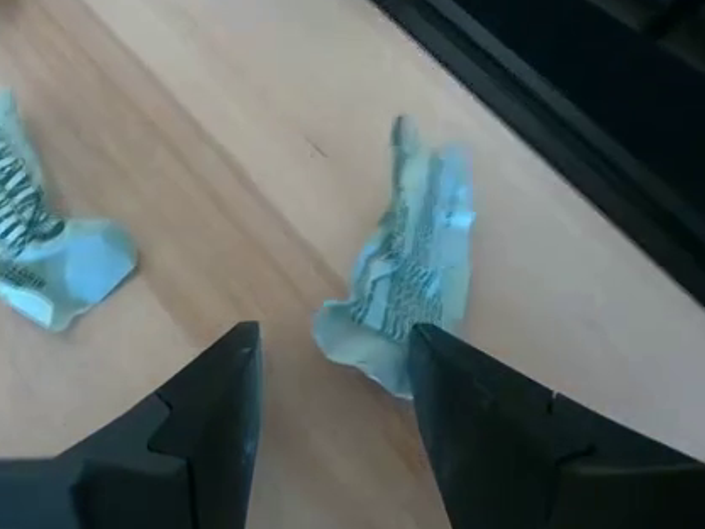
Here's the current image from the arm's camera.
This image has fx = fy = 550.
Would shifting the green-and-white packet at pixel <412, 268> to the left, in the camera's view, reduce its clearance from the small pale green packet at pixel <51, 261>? yes
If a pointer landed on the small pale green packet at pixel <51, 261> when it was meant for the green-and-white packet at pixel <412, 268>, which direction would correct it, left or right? right
